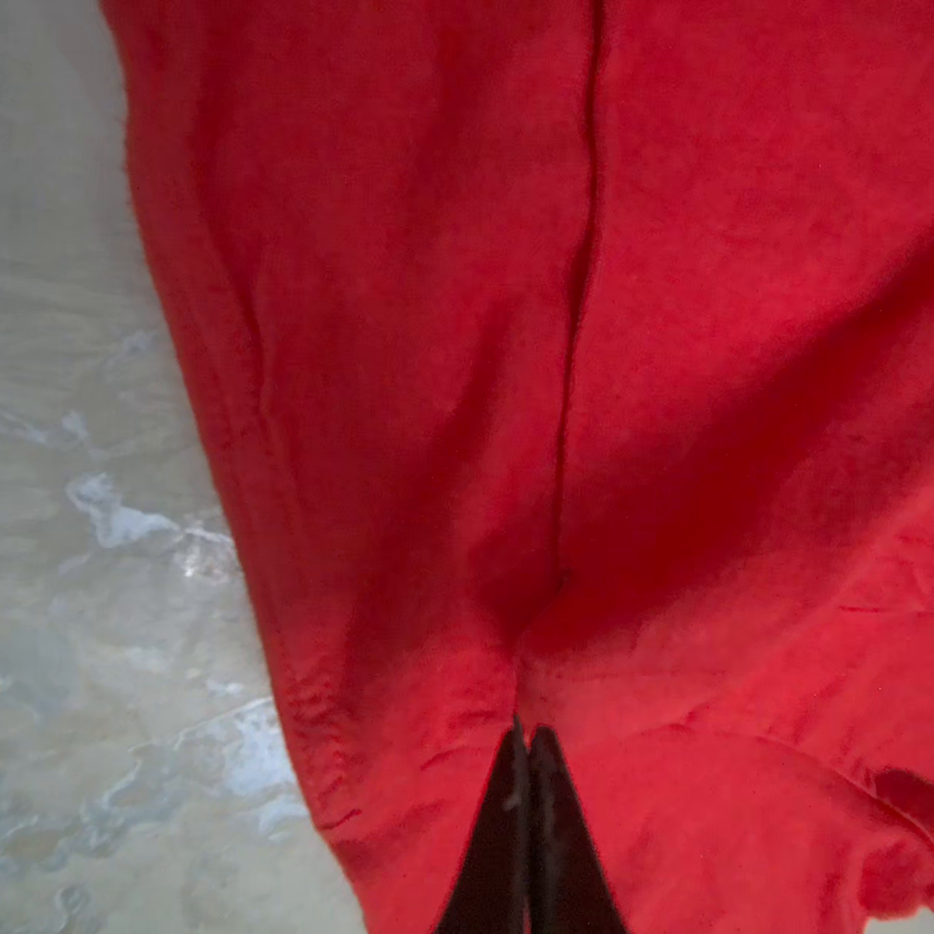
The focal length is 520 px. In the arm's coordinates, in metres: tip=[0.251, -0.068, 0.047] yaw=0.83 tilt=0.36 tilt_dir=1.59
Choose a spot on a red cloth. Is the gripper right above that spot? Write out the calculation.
Red cloth: pixel (740, 352)
Going straight down, the gripper lands at: (489, 656)
Error right in the image ≈ 0.060 m
Error up in the image ≈ 0.065 m
Image right, in the arm's axes = (cos(yaw), sin(yaw)) = (cos(0.83), sin(0.83)) = (0.675, 0.738)
Image up, in the arm's axes = (-sin(yaw), cos(yaw)) = (-0.738, 0.675)
Move = error right · image right + error up · image up = 0.060 · (0.675, 0.738) + 0.065 · (-0.738, 0.675) = (-0.007, 0.088) m
Goal = tip + move = (0.251, -0.068) + (-0.007, 0.088) = (0.244, 0.020) m
Distance to move = √((-0.007)² + 0.088²) = 0.088 m
Lined up (within 0.02 m)? 0.088 ≥ 0.02, so no
